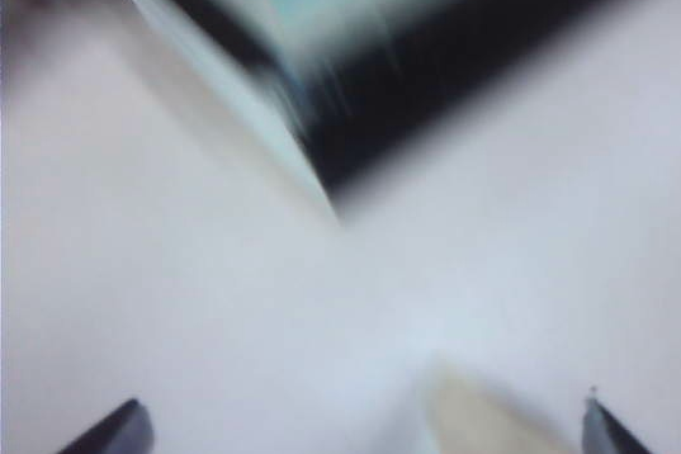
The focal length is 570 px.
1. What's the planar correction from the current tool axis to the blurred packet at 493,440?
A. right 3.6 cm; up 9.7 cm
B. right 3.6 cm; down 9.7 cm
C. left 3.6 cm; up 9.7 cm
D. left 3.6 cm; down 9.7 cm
B.
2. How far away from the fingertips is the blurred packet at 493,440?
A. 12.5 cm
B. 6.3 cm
A.
